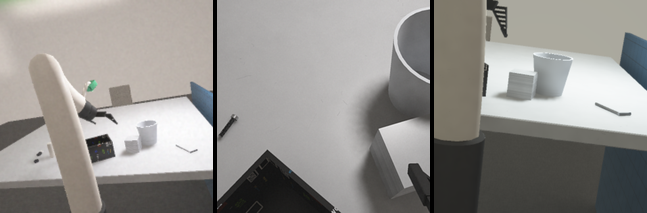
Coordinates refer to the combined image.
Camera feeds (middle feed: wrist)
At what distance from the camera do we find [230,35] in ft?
1.157

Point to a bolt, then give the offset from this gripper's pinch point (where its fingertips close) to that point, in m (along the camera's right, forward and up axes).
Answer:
[228,125], offset (-0.088, 0.138, 0.016)

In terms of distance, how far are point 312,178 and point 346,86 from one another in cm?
11.0

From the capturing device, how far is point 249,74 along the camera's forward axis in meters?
0.326

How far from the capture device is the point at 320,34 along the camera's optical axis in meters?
0.355

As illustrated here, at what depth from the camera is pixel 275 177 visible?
0.267 metres

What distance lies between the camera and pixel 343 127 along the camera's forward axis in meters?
0.297

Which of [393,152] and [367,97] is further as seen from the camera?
[367,97]

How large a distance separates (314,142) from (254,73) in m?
0.109

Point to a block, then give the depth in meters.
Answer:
(412,148), 0.233 meters

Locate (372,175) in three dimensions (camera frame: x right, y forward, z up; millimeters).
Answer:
(47, 274, -67)

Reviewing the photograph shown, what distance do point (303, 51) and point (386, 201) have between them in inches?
7.60

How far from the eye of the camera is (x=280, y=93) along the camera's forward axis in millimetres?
316

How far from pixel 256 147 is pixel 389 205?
0.140m

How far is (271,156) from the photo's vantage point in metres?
0.216

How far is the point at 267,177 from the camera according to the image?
9.65 inches

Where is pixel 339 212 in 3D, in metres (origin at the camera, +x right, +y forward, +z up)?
(0.011, 0.197, -0.074)
